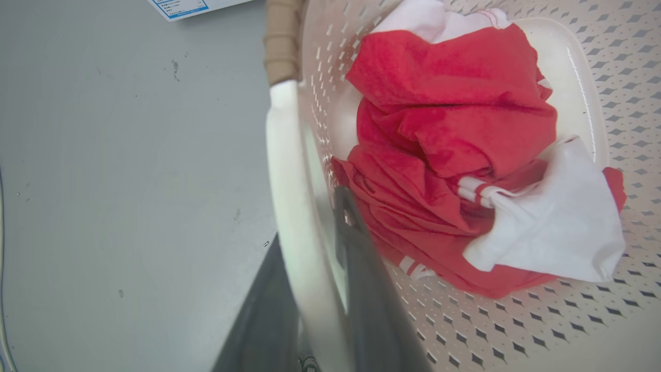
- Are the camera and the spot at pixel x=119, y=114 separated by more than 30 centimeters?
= Yes.
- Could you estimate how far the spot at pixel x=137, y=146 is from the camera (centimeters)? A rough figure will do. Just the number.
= 47
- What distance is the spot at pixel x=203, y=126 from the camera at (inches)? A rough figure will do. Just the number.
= 18
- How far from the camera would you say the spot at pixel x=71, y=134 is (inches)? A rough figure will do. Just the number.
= 19
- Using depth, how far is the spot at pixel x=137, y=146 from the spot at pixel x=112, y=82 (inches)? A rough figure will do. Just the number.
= 6
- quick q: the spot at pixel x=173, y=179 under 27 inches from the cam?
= Yes.
